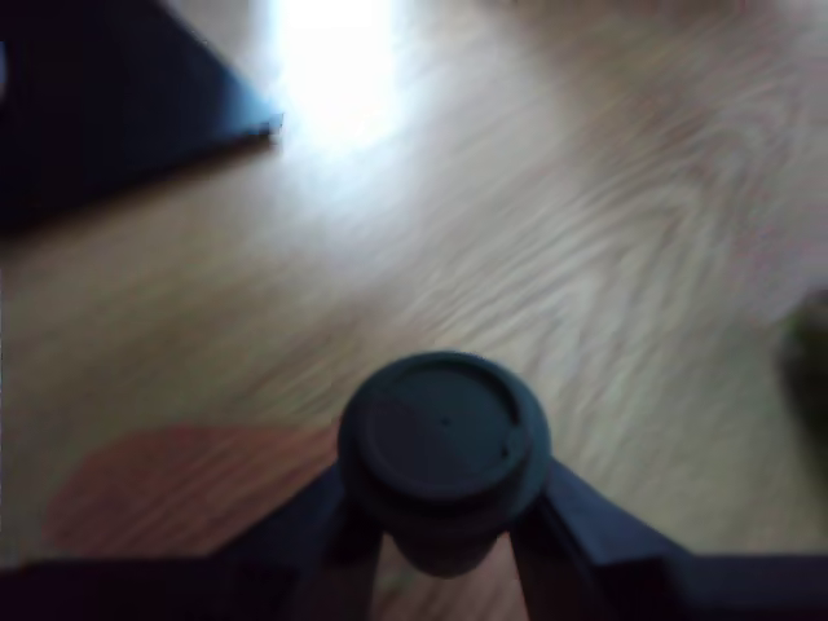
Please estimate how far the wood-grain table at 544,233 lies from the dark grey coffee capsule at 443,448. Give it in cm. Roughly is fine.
Estimated: 15 centimetres.
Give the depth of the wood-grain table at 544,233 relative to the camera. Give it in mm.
220 millimetres.
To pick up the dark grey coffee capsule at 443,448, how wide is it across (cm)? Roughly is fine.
Maybe 3 centimetres.
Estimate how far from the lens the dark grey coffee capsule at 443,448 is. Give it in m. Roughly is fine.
Around 0.09 metres.
